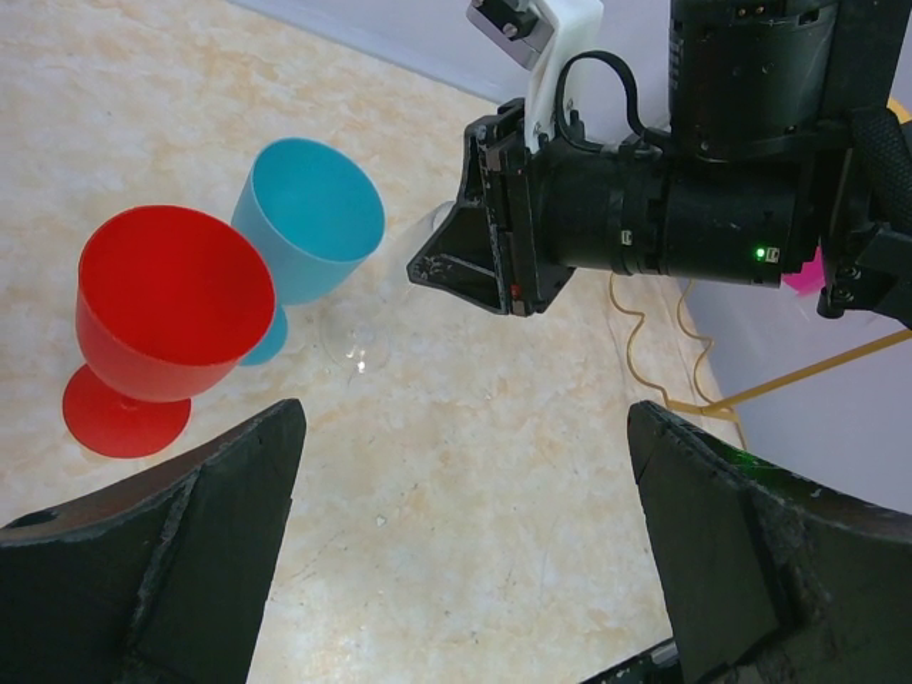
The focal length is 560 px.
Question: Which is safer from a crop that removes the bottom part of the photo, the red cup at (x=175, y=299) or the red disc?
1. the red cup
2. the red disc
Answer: 1. the red cup

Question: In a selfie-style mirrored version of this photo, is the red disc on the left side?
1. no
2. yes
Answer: 1. no

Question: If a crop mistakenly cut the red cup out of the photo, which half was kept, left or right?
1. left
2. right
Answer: 2. right

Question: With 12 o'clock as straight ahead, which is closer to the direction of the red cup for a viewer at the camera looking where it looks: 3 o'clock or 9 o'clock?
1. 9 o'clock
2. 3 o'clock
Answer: 1. 9 o'clock

